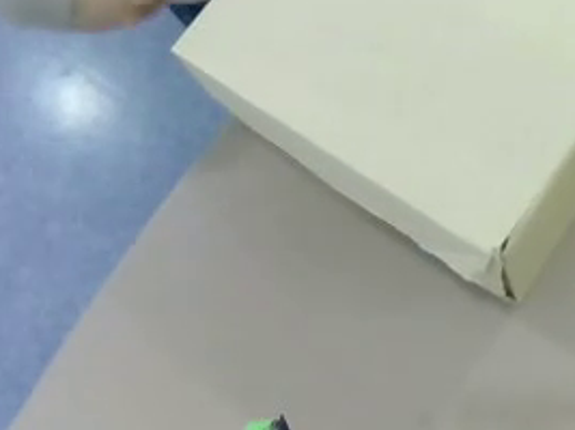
From the lens, the spot at pixel (9, 106) is about 1.78 m away.
From the spot at pixel (563, 179) to the spot at pixel (502, 33) it is 0.08 m.
From the camera's viewpoint, the closer of the spot at pixel (119, 145) and the spot at pixel (188, 349) is the spot at pixel (188, 349).
The spot at pixel (431, 160) sits 0.36 m from the camera.
The spot at pixel (119, 145) lies at a distance from the spot at pixel (9, 106) of about 0.35 m.
From the lens, the spot at pixel (341, 89) is about 0.38 m away.
In camera coordinates, the spot at pixel (563, 179) has a depth of 0.35 m.
Relative to the camera, the spot at pixel (502, 33) sits at a depth of 0.37 m.
